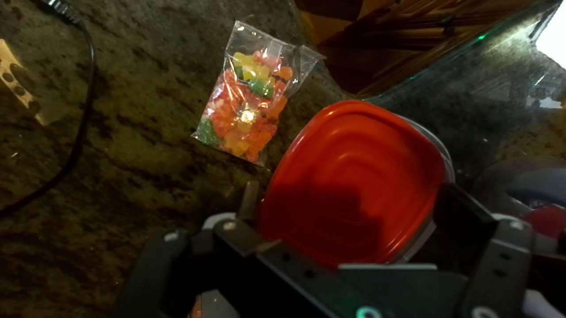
Depth estimate for the red lid @ (372, 164), please. I need it in centimeters. Just the number.
=> 29.2
